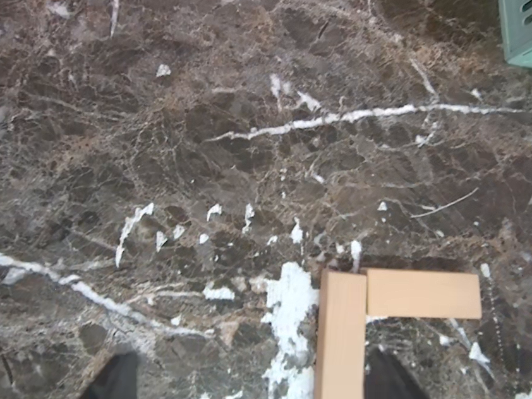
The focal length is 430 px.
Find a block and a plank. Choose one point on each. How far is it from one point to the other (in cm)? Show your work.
Block: pixel (345, 288), depth ≈ 28.5 cm
Plank: pixel (404, 293), depth ≈ 29.3 cm
Difference in the image plane ≈ 4.3 cm
Depth difference = 29.3 - 28.5 = 0.8 cm
Total distance = sqrt(difference in the image plane^2 + depth difference^2) = sqrt(4.3^2 + 0.8^2) = 4.4 cm
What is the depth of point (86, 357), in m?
0.256
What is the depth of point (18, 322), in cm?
25.2
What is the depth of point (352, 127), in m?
0.327
